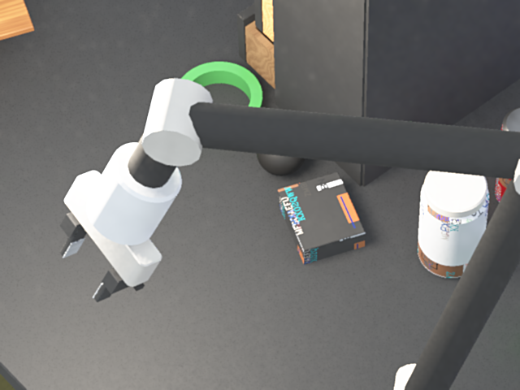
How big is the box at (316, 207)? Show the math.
Physical span ≈ 9.1 cm
Endpoints: (305, 181), (336, 253)
Apparent span = √((336 - 305)² + (253 - 181)²) = 78 px
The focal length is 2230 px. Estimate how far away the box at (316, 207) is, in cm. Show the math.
Distance = focal length × physical span / apparent span = 2230 × 9.1 / 78 = 260.2 cm
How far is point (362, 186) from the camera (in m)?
2.53
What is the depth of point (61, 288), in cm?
246.0
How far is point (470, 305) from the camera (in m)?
2.01
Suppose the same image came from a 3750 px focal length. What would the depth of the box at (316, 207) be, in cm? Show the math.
Distance = focal length × physical span / apparent span = 3750 × 9.1 / 78 = 437.5 cm
